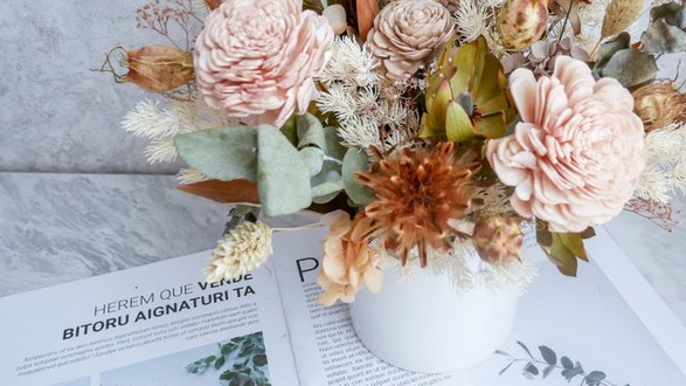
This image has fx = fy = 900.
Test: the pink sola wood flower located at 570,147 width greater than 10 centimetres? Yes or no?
no
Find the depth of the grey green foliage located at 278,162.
33.1 centimetres, roughly.
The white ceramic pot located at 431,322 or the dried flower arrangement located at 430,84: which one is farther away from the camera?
The white ceramic pot, it's more distant.
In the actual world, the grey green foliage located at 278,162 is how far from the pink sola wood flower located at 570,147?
Somewhere around 10.7 centimetres.
